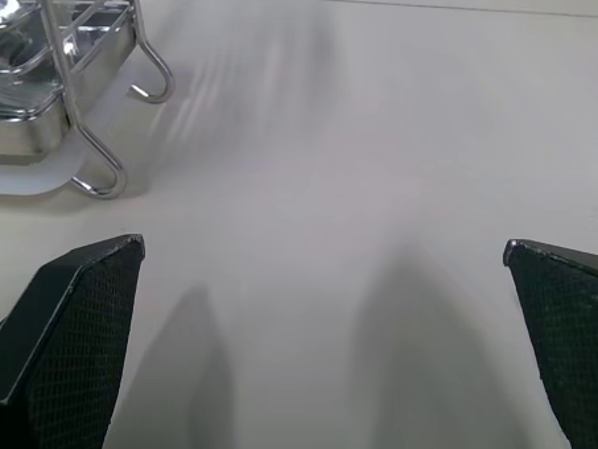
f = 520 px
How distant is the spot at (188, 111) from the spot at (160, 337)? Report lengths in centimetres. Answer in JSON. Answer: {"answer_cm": 9.5}
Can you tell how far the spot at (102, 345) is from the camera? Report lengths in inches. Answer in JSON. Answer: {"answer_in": 3.0}
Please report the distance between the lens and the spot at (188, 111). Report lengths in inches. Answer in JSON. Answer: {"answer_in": 7.0}
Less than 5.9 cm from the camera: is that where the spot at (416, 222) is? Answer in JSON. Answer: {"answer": false}
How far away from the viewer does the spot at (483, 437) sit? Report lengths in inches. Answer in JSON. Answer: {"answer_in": 3.8}
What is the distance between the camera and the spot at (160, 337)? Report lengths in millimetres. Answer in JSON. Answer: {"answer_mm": 108}
